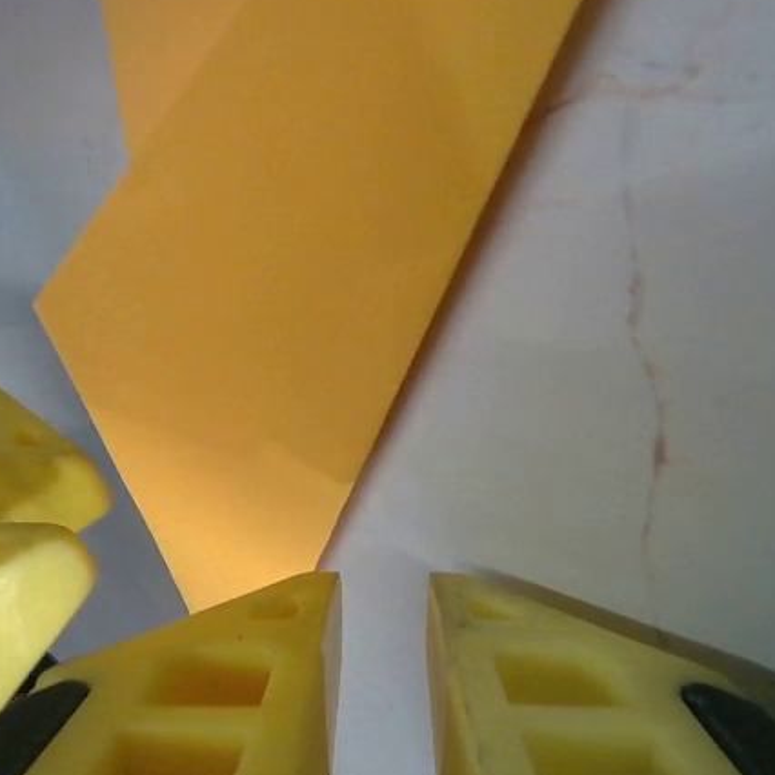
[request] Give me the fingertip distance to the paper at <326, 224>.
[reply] about 5.1 centimetres
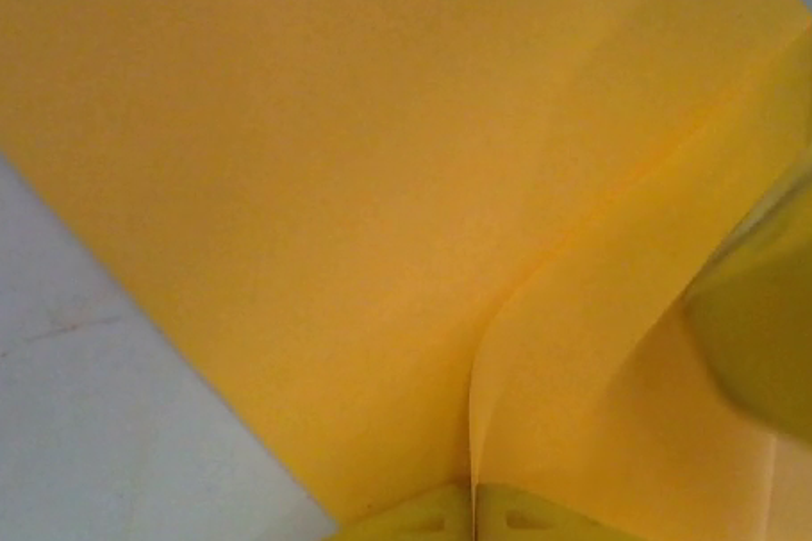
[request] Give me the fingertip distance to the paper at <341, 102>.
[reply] about 5.8 centimetres
